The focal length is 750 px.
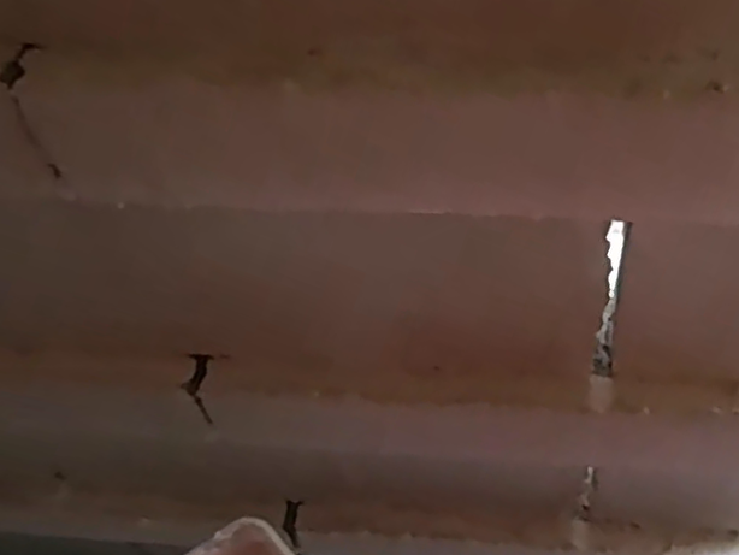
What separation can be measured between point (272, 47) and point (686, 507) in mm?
608

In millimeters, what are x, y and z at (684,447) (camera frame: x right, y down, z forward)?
(283, 152, 627)

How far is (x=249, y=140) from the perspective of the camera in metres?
0.461

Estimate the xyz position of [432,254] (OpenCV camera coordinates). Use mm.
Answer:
(51, -15, 580)

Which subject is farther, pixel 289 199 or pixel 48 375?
pixel 48 375

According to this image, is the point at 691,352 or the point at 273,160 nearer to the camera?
the point at 273,160

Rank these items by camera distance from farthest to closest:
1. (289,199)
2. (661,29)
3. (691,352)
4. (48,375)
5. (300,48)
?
(48,375) > (691,352) > (289,199) > (300,48) > (661,29)

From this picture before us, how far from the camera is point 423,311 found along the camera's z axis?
600 mm

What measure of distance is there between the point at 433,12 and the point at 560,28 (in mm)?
66

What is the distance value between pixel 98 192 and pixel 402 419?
281 mm

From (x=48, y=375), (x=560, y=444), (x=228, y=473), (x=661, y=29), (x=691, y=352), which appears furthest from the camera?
(x=228, y=473)

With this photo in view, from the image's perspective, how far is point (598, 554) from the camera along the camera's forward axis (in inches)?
29.62

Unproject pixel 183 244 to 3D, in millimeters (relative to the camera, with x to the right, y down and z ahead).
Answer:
(-138, -20, 622)

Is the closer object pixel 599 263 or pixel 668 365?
pixel 599 263

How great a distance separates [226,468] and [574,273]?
54.5cm

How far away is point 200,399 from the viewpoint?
0.660m

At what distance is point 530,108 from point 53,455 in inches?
28.13

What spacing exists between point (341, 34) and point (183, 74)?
8.7cm

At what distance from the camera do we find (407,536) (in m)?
0.815

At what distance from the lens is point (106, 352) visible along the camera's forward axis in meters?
0.730

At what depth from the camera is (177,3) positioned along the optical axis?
0.424 metres

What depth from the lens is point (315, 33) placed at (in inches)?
16.77

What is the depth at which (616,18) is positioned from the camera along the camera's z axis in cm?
38.6
